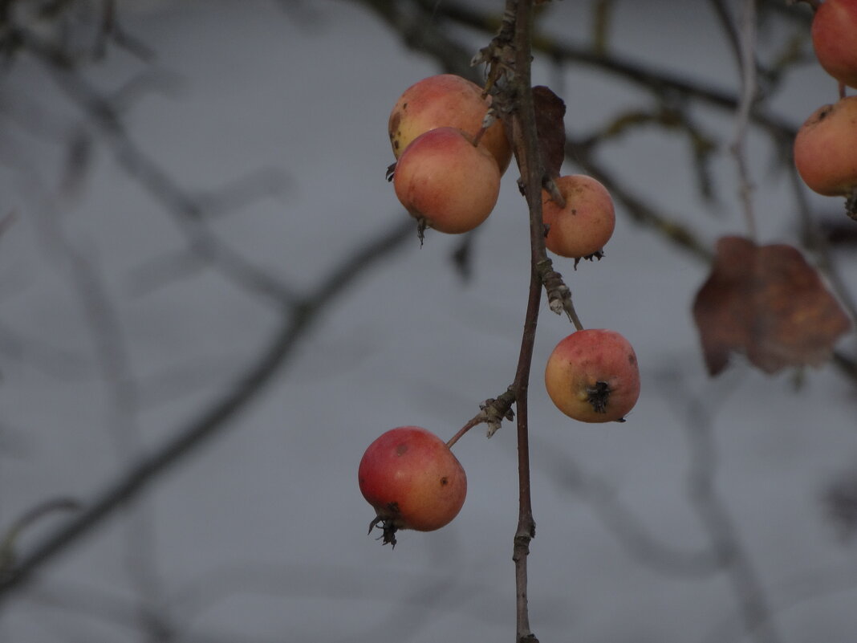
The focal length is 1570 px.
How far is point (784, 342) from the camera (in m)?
0.421
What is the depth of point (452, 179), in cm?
40.2
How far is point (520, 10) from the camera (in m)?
0.394
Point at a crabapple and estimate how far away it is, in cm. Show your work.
Pixel: (445, 113)
Edges: (396, 103), (502, 126)
Apparent size = √((502 − 396)² + (126 − 103)²) = 108 px
True size ≈ 3.0 cm
Depth = focal length × true size ÷ apparent size = 1570 × 3.0 ÷ 108 = 43.6 cm
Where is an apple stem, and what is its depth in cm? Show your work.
Pixel: (489, 415)
Edges: (446, 445), (514, 397)
Apparent size = √((514 − 446)² + (445 − 397)²) = 83 px
True size ≈ 2.2 cm
Depth = focal length × true size ÷ apparent size = 1570 × 2.2 ÷ 83 = 41.6 cm
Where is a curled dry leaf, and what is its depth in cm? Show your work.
Pixel: (550, 128)
Edges: (545, 87), (554, 177)
Apparent size = √((554 − 545)² + (177 − 87)²) = 90 px
True size ≈ 2.4 cm
Depth = focal length × true size ÷ apparent size = 1570 × 2.4 ÷ 90 = 41.9 cm
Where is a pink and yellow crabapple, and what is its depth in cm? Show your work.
Pixel: (412, 481)
Edges: (382, 433), (440, 527)
Apparent size = √((440 − 382)² + (527 − 433)²) = 110 px
True size ≈ 3.0 cm
Depth = focal length × true size ÷ apparent size = 1570 × 3.0 ÷ 110 = 42.8 cm
